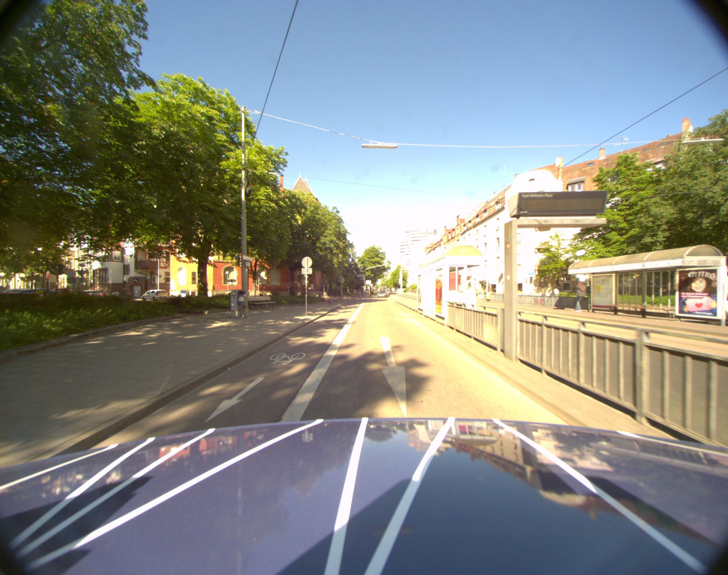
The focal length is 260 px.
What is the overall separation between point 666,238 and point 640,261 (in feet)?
43.7

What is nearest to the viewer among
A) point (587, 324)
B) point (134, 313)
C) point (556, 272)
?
point (134, 313)

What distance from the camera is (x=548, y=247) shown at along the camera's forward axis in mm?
37419

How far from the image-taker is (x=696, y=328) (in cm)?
934

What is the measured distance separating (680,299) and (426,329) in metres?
10.2

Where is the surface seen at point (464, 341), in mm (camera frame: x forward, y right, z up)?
(7298, 2827, -1465)

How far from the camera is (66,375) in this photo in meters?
4.47

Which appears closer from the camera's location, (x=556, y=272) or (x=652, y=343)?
(x=652, y=343)

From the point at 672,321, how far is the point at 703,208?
12.4 meters

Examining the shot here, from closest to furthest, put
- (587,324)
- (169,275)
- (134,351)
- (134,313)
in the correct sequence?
(134,351)
(134,313)
(587,324)
(169,275)

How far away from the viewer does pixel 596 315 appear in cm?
1338

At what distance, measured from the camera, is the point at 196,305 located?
1462 centimetres

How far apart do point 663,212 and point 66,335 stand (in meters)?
30.9

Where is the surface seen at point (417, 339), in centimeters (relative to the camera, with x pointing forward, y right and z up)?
(823, 169, -158)

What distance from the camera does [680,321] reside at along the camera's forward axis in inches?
402

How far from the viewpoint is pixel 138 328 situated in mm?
8820

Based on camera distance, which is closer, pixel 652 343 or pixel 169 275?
pixel 652 343

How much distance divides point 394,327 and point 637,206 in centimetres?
2604

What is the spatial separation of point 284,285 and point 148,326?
31845 mm

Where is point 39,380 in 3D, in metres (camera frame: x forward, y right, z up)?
(4.24, -5.41, -1.48)

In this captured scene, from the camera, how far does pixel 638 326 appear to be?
10.0 m

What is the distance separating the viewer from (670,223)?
18.2 m

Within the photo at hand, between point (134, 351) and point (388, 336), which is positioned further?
point (388, 336)
